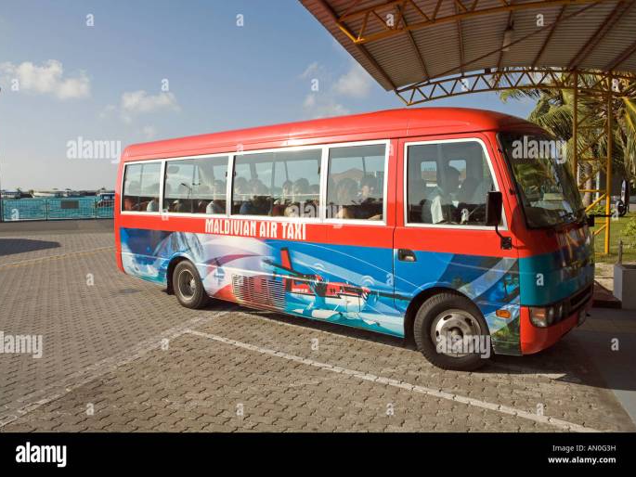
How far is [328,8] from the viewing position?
8.35 m

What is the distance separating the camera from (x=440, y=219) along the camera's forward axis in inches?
213

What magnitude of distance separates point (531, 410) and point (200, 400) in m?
3.12

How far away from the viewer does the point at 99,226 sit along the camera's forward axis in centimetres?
2843

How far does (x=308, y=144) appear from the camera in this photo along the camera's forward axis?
6597 mm

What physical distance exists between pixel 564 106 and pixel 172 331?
28512 millimetres

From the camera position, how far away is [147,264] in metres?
9.24

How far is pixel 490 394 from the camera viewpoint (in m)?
4.89

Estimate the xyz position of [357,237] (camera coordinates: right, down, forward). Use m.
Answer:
(0.49, -0.02, 6.06)

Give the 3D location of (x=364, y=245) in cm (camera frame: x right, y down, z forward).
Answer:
(56, 8, 599)

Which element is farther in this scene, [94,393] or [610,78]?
[610,78]

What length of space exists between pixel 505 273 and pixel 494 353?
3.70 feet

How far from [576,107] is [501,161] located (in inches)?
336

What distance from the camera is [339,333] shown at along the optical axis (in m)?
7.07

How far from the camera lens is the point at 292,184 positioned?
6.83 meters

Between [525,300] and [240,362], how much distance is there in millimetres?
3242

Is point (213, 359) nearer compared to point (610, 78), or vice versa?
point (213, 359)

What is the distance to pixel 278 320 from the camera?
7.78 meters

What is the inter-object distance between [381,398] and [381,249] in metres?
1.76

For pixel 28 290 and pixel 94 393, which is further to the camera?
pixel 28 290

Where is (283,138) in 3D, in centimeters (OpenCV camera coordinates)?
(-48, -139, 691)

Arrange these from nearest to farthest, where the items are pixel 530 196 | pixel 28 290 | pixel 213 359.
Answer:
pixel 530 196, pixel 213 359, pixel 28 290

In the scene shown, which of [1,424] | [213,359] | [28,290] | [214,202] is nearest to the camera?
[1,424]
